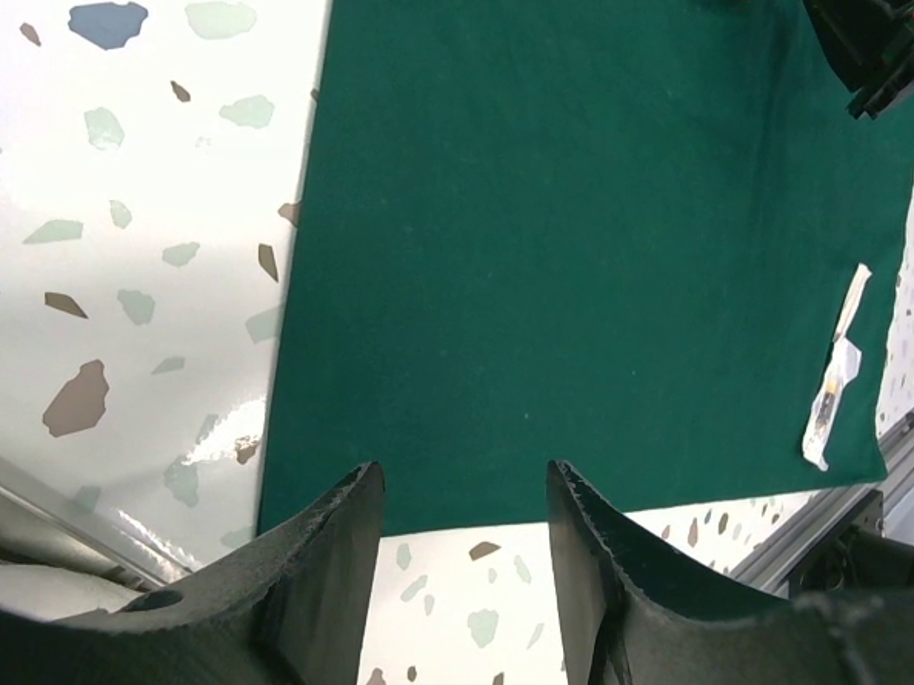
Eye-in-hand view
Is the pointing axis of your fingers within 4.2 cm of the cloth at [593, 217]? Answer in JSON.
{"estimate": false}
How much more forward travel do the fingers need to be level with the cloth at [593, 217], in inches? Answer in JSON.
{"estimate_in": 6.6}
